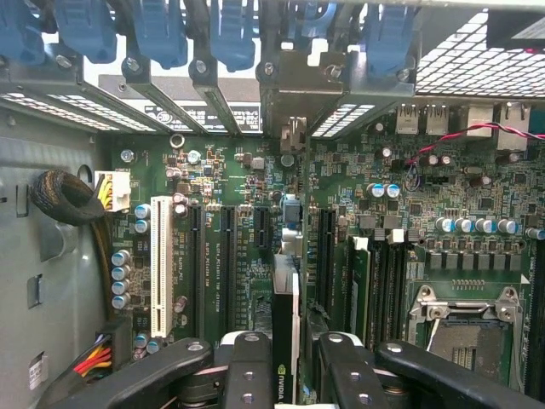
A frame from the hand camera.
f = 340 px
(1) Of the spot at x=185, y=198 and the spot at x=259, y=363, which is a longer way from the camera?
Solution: the spot at x=185, y=198
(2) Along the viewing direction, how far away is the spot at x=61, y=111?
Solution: 14 cm
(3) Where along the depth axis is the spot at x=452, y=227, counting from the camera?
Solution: 21 cm
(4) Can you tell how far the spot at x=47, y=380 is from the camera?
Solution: 16 cm
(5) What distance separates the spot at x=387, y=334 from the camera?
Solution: 22 cm
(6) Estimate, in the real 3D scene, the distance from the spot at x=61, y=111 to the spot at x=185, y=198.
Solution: 8 cm
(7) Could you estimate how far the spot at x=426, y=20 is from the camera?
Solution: 10 cm
